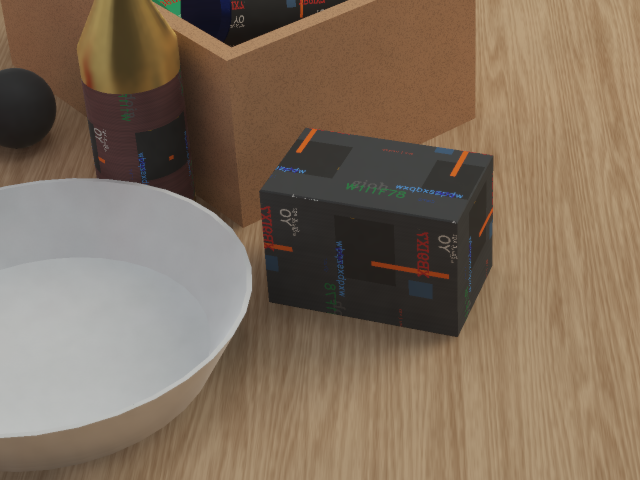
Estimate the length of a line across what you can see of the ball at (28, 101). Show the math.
Real span ≈ 5.2 cm
Edges: (28, 70), (28, 146)
Apparent span = 146 − 70 = 76 px
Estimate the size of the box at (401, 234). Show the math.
Real span ≈ 14.1 cm
Edges: (261, 214), (491, 248)
Apparent span = √((491 − 261)² + (248 − 214)²) = 232 px
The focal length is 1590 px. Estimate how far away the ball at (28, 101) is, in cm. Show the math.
Distance from the camera = focal length × real span ÷ apparent span = 1590 × 5.2 ÷ 76 = 108.8 cm
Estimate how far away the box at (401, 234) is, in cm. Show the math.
Distance from the camera = focal length × real span ÷ apparent span = 1590 × 14.1 ÷ 232 = 96.6 cm
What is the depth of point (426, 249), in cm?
88.1
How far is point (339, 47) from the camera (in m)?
1.00
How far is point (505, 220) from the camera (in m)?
1.00
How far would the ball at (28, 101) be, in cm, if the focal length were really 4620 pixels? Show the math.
Distance from the camera = focal length × real span ÷ apparent span = 4620 × 5.2 ÷ 76 = 316.1 cm
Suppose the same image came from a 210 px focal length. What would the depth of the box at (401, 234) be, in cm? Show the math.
Distance from the camera = focal length × real span ÷ apparent span = 210 × 14.1 ÷ 232 = 12.8 cm
